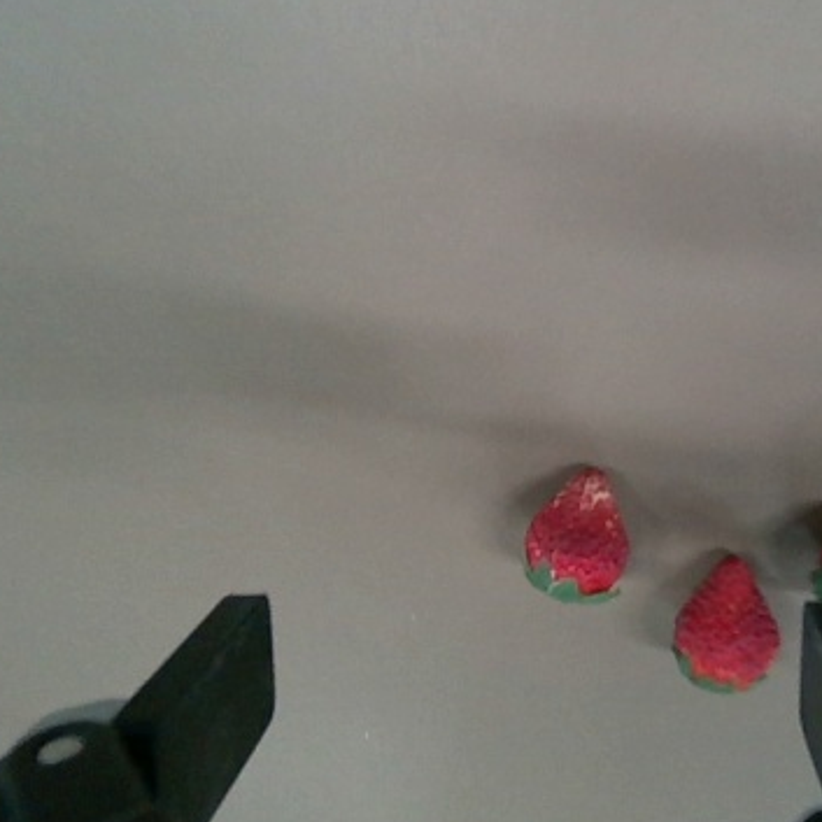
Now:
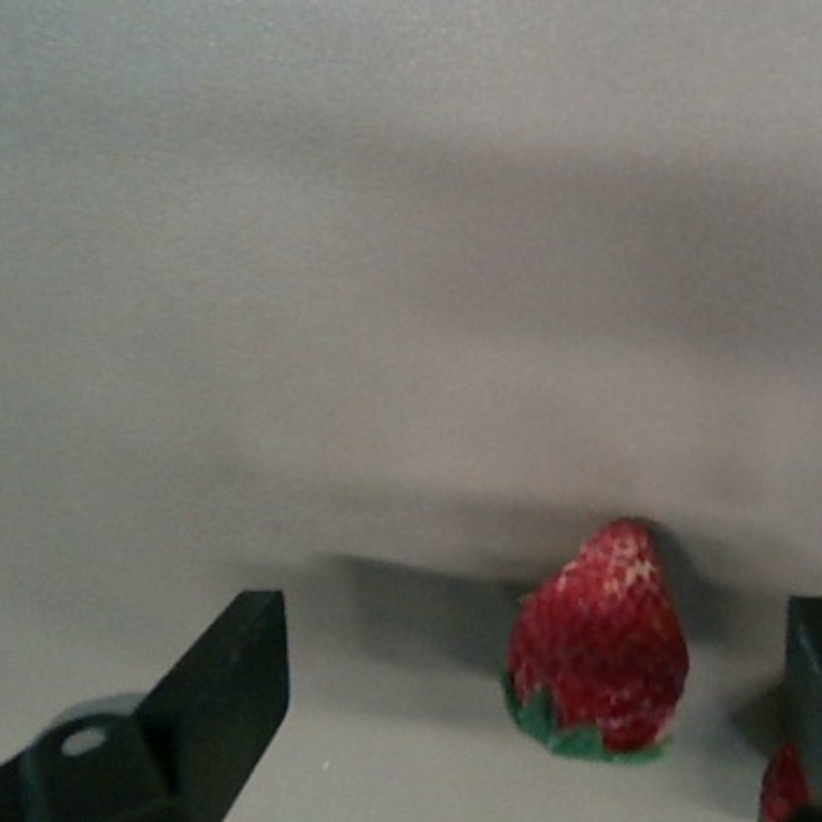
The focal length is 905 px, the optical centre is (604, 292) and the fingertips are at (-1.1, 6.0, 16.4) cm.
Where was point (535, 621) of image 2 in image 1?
[541, 526]
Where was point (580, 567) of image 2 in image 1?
[566, 494]
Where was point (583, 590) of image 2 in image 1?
[568, 508]
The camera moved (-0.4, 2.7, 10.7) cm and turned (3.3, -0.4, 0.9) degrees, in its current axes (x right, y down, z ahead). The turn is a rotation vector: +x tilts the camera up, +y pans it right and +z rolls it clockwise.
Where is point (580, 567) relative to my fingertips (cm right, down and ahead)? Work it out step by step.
Same point in image 1: (566, 494)
Lens distortion: small, but there's too little parallax to triangulate reliably
Depth by eye ≈ 14.8 cm
Right of the camera = (x - centre x) * depth / focal length = (580 - 604) * 14.8 / 905 = -0.4 cm
Down from the camera = (y - centre y) * depth / focal length = (567 - 292) * 14.8 / 905 = 4.5 cm
From the fingertips = (right, down, depth) - fingertips = (-0.4, 4.5, 14.8) - (-1.1, 6.0, 16.4) = (0.7, -1.5, -1.6) cm
Between the fingers? maybe
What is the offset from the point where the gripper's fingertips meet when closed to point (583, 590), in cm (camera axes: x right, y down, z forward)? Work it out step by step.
Same point in image 1: (568, 508)
Lens distortion: small, but there's too little parallax to triangulate reliably
Depth by eye ≈ 14.4 cm
Right of the camera = (x - centre x) * depth / focal length = (583 - 604) * 14.4 / 905 = -0.3 cm
Down from the camera = (y - centre y) * depth / focal length = (590 - 292) * 14.4 / 905 = 4.7 cm
From the fingertips = (right, down, depth) - fingertips = (-0.3, 4.7, 14.4) - (-1.1, 6.0, 16.4) = (0.8, -1.3, -2.0) cm
Between the fingers? maybe
